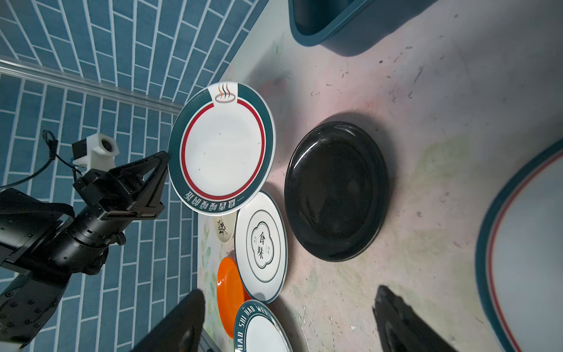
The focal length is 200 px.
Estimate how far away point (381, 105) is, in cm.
20.5
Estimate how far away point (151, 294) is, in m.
0.657
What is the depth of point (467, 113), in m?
0.151
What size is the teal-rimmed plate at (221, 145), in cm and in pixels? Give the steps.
Actual span ≈ 18.2 cm
Edges: (213, 215), (229, 82)
Apparent span = sqrt((229 - 213)^2 + (215 - 82)^2) = 134 px
